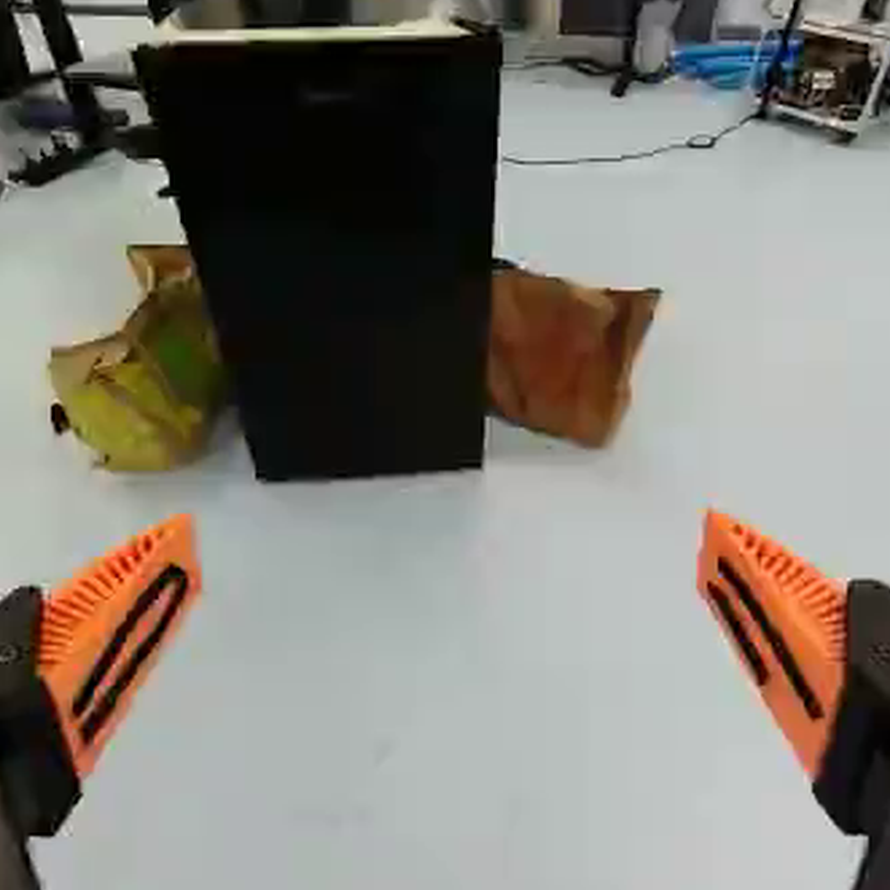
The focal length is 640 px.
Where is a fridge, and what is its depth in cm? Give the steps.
Pixel: (340, 270)
Edge pixels: (195, 262), (490, 247)
Apparent span = √((490 - 195)² + (262 - 247)²) = 295 px
Actual span ≈ 44.6 cm
Distance from the camera = focal length · actual span / apparent span = 640 · 44.6 / 295 = 96.8 cm
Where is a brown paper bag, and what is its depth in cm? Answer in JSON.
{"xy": [571, 356], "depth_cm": 132.1}
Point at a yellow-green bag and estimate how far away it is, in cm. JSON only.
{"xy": [151, 377], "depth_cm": 128.6}
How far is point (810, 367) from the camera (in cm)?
155.3
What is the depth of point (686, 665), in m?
1.004
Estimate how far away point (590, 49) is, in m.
3.559
